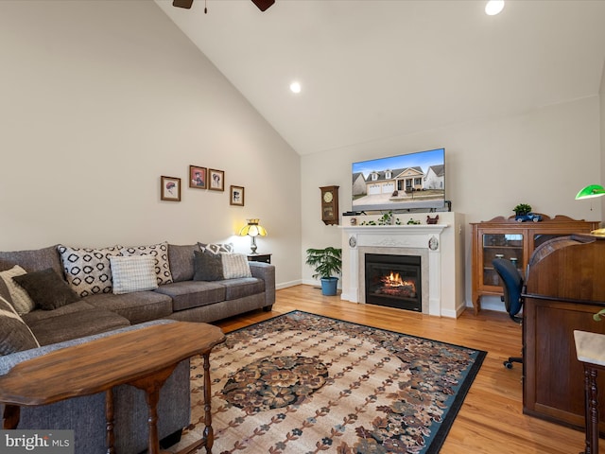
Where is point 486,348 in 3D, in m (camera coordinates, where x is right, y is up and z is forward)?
(1.73, -1.14, 2.76)

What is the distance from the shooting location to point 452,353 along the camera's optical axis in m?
2.65

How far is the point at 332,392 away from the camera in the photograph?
6.70 feet

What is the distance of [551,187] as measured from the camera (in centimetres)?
357

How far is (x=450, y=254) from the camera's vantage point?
3764 mm

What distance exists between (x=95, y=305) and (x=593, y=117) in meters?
5.54

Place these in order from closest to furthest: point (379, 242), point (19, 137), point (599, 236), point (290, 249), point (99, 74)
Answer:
point (599, 236) → point (19, 137) → point (99, 74) → point (379, 242) → point (290, 249)

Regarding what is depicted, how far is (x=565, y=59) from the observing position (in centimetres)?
312

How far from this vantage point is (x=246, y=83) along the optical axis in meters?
4.72

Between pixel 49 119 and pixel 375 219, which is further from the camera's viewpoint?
pixel 375 219

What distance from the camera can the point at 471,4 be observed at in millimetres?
2875

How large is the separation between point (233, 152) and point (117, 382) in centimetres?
422

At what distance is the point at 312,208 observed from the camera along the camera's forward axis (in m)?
5.87

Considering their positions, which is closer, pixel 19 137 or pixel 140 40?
pixel 19 137

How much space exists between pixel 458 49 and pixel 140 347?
13.4ft

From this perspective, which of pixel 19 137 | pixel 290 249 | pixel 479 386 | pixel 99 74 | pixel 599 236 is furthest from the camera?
pixel 290 249

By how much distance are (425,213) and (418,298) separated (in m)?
1.18

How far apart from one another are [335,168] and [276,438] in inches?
179

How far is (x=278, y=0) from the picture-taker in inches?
133

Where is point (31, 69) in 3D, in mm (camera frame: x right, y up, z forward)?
(-2695, 1566, 2918)

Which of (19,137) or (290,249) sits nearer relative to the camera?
(19,137)

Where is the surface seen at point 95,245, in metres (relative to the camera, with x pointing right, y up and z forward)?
(-2.34, -0.21, 3.30)

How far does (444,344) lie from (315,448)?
186 centimetres
